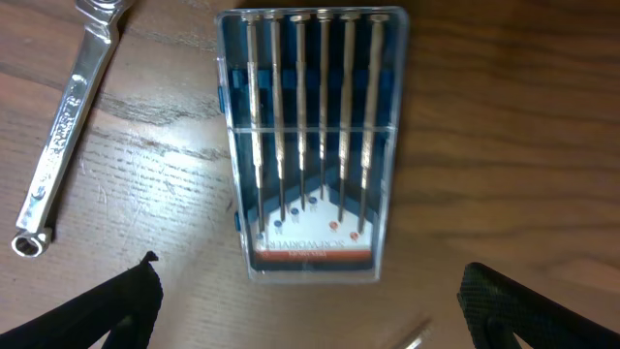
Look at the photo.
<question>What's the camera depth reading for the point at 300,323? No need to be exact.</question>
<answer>Approximately 21cm</answer>
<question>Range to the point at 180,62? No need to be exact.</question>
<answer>Approximately 14cm</answer>
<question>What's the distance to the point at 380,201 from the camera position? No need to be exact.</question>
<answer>Approximately 16cm</answer>
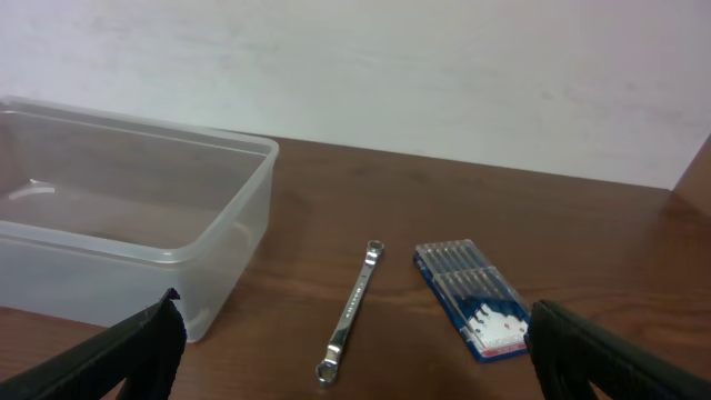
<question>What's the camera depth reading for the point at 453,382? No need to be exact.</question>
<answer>Approximately 27cm</answer>
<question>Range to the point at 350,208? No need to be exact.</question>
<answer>Approximately 46cm</answer>
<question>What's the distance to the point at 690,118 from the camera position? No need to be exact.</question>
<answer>Approximately 57cm</answer>
